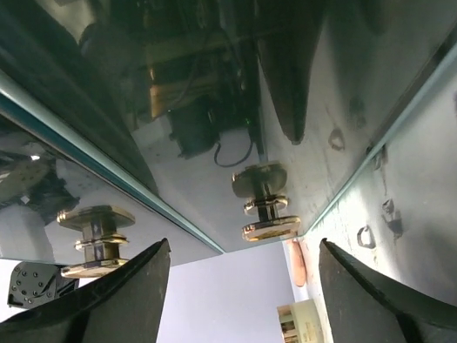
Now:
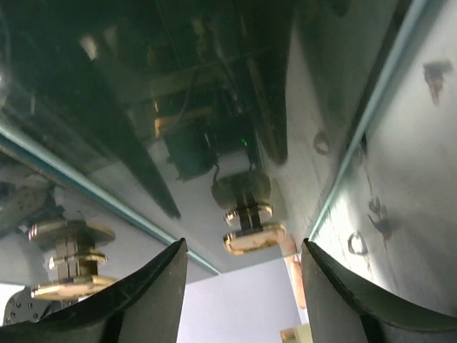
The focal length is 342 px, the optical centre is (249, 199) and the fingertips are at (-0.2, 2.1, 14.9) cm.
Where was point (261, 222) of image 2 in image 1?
[278, 214]
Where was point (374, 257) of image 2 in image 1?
[383, 251]
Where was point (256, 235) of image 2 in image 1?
[274, 227]
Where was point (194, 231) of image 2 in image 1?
[208, 216]
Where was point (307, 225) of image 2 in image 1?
[313, 212]
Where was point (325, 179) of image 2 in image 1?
[340, 176]
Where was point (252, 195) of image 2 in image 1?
[269, 187]
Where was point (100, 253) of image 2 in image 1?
[122, 236]
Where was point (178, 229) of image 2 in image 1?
[191, 212]
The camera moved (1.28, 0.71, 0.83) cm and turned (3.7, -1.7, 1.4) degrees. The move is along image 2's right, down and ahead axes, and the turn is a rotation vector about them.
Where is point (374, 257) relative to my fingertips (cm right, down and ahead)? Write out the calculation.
Same point in image 1: (383, 251)
Lens distortion: small
Without the rotation = (383, 251) rotated by (-3.7, 1.7, -1.4) degrees = (398, 271)
Parallax in x = 398 - 374 = 24 px
Pixels from centre = 398 - 249 = 149 px
Depth = (focal length * move right - pixels from centre * move ahead) / parallax = (342 * 1.28 - 149 * 0.83) / 24 = (437.76 - 123.67) / 24 = 314.09 / 24 = 13.1 cm
Right of the camera = (x - centre x) * depth / focal length = (374 - 249) * 13.1 / 342 = 4.8 cm
Down from the camera = (y - centre y) * depth / focal length = (257 - 199) * 13.1 / 342 = 2.2 cm
Offset = (right, down, depth) - fingertips = (4.8, 2.2, 13.1) - (-0.2, 2.1, 14.9) = (5.0, 0.1, -1.8) cm
Would closing now pinch that exact spot? no
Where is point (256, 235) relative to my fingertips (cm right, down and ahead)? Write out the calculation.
Same point in image 1: (274, 227)
Lens distortion: small
Without the rotation = (274, 227) rotated by (-3.7, 1.7, -1.4) degrees = (285, 249)
Parallax in x = 285 - 256 = 29 px
Pixels from centre = 285 - 249 = 36 px
Depth = (focal length * move right - pixels from centre * move ahead) / parallax = (342 * 1.28 - 36 * 0.83) / 29 = (437.76 - 29.88) / 29 = 407.88 / 29 = 14.1 cm
Right of the camera = (x - centre x) * depth / focal length = (256 - 249) * 14.1 / 342 = 0.3 cm
Down from the camera = (y - centre y) * depth / focal length = (235 - 199) * 14.1 / 342 = 1.5 cm
Offset = (right, down, depth) - fingertips = (0.3, 1.5, 14.1) - (-0.2, 2.1, 14.9) = (0.5, -0.6, -0.8) cm
Would closing now pinch that exact spot? yes
